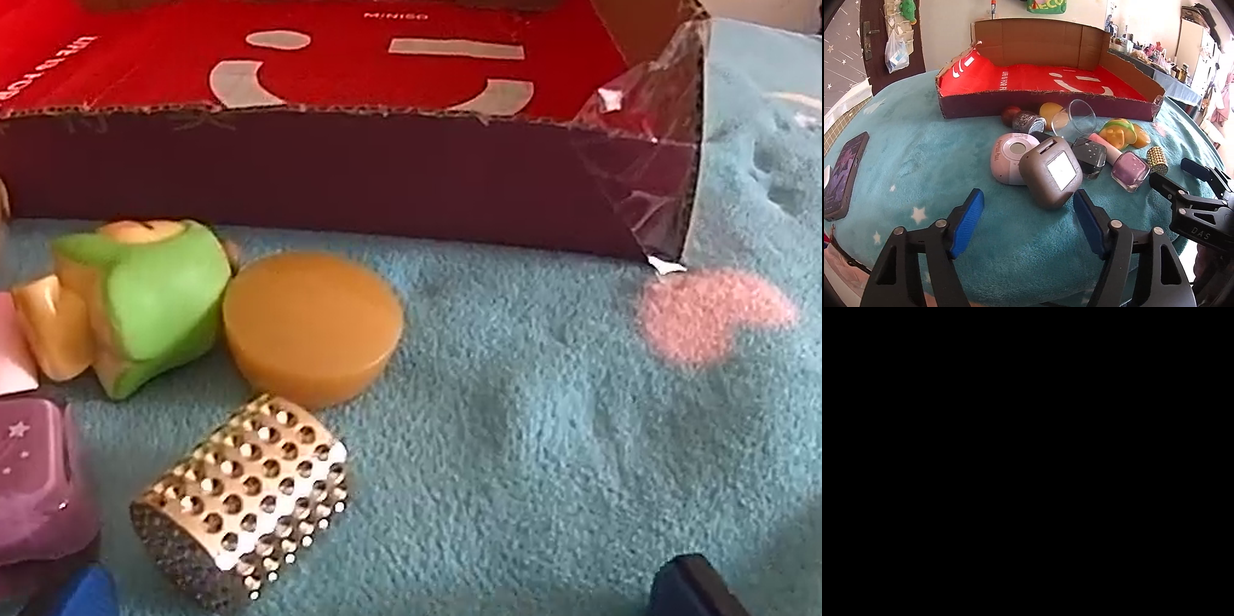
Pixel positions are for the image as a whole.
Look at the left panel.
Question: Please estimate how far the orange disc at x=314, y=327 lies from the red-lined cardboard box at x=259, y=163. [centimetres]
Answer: 6.0 centimetres

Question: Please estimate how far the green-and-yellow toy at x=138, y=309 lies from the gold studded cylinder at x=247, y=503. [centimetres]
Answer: 5.1 centimetres

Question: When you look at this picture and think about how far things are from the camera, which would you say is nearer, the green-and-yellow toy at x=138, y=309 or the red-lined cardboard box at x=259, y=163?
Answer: The green-and-yellow toy

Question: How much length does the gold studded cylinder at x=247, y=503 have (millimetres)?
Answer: 36 millimetres

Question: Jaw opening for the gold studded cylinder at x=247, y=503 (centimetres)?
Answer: 2.4 centimetres

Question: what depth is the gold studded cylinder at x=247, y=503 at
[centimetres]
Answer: 10.8 centimetres

